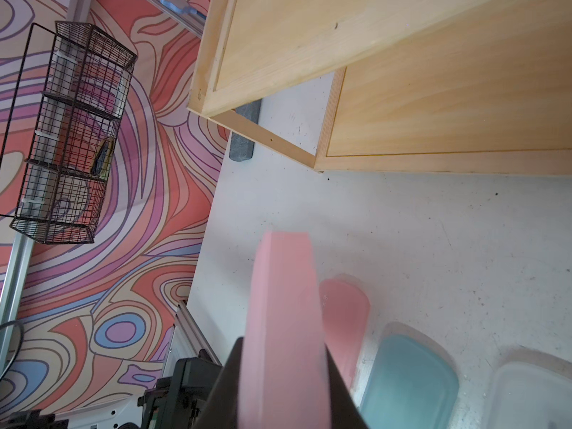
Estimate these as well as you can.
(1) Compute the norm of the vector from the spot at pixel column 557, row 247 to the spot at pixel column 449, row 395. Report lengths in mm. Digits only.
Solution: 156
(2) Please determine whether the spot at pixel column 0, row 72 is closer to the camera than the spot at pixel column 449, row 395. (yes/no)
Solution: No.
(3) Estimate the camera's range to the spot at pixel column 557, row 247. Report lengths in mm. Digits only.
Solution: 202
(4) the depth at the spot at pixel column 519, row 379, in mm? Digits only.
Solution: 201
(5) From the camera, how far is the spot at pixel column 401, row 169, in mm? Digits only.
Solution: 279
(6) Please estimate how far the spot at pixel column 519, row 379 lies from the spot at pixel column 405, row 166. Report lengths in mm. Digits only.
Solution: 203
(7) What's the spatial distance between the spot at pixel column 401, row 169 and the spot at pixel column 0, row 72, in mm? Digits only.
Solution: 707
